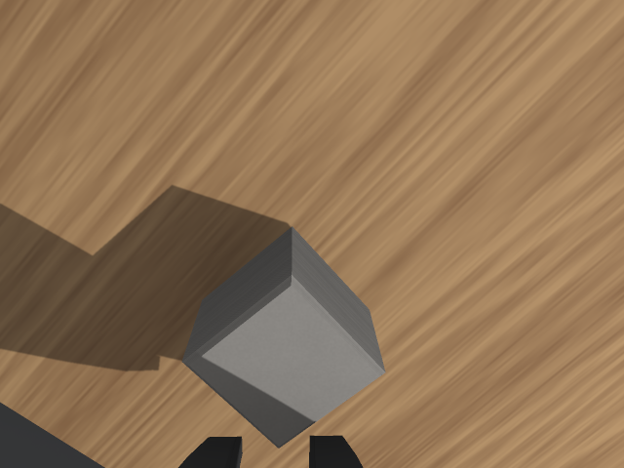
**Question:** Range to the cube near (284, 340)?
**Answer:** Close to 13.3 centimetres.

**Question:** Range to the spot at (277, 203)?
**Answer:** Close to 15.7 centimetres.

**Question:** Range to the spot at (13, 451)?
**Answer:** Close to 35.6 centimetres.

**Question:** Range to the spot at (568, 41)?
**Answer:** Close to 14.4 centimetres.

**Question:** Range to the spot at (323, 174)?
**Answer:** Close to 15.5 centimetres.

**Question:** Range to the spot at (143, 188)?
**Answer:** Close to 15.5 centimetres.

